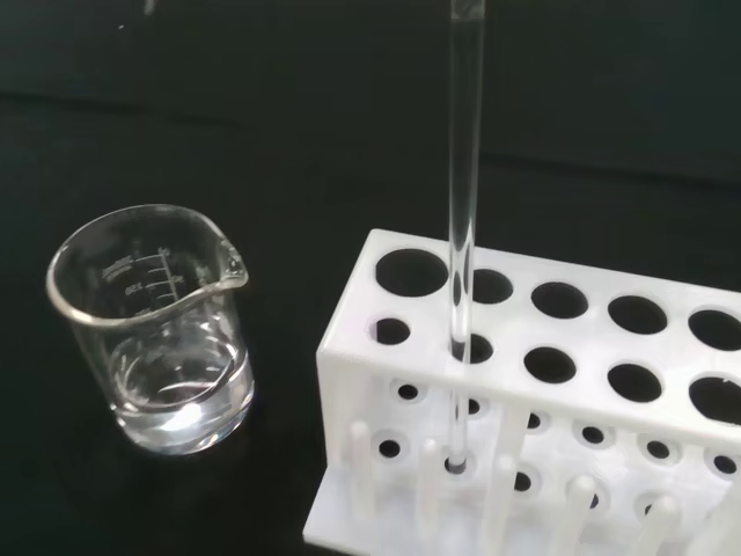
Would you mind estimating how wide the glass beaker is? The span of the glass beaker from edge to edge is 7.3 centimetres.
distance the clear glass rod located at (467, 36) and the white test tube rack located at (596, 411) Between the clear glass rod located at (467, 36) and the white test tube rack located at (596, 411), the distance is 13.3 centimetres.
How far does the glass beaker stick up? As it sits, the glass beaker is 9.9 centimetres tall.
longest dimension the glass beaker Based on the photo, the length of the glass beaker is estimated at 11.2 centimetres.
